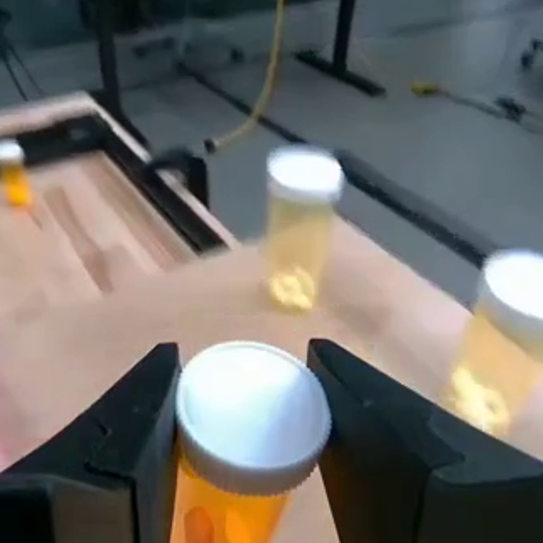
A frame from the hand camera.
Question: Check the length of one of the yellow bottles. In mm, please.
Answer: I'd say 69 mm.

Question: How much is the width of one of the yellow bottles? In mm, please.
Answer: Probably around 26 mm.

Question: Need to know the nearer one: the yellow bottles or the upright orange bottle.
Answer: It's the upright orange bottle.

